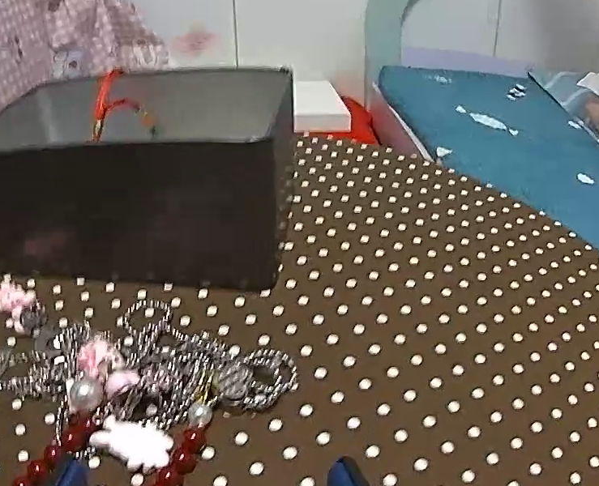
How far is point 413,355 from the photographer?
0.181m

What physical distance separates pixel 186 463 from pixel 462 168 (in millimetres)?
899

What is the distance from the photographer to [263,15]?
4.378 ft

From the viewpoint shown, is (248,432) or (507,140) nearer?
(248,432)

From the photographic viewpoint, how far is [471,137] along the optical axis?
1061 mm

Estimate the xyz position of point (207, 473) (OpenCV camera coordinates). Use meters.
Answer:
(-0.027, 0.069, 0.138)

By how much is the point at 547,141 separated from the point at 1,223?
119.3 centimetres

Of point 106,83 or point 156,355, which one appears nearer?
point 156,355

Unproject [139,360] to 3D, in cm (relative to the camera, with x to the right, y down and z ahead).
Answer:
(-5.8, 4.2, 17.0)

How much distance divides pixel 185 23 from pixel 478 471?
142.1 cm

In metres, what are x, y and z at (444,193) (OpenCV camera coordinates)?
(0.084, -0.031, 0.280)

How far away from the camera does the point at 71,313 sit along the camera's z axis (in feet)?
0.635

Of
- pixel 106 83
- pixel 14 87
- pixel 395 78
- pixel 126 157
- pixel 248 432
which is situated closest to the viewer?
pixel 248 432

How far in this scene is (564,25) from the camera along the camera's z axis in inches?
53.33

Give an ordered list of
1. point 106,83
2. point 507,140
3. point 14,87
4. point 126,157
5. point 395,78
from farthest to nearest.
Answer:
point 395,78
point 507,140
point 14,87
point 106,83
point 126,157

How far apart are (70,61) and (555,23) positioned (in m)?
1.407

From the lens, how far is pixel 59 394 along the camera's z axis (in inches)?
6.22

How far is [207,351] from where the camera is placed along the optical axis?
6.91 inches

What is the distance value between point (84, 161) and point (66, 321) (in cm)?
6.8

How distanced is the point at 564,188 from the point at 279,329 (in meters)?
0.922

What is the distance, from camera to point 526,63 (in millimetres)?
1441

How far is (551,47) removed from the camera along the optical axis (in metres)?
1.403
